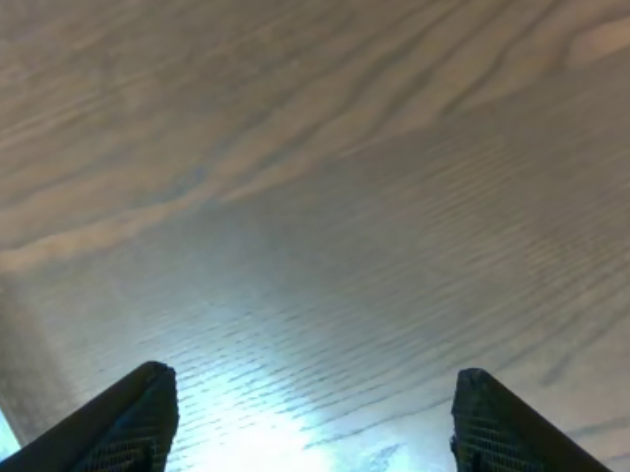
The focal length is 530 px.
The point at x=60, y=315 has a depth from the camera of 13 inches.
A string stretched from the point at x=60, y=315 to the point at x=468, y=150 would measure 10 inches.
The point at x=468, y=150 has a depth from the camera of 12 inches.
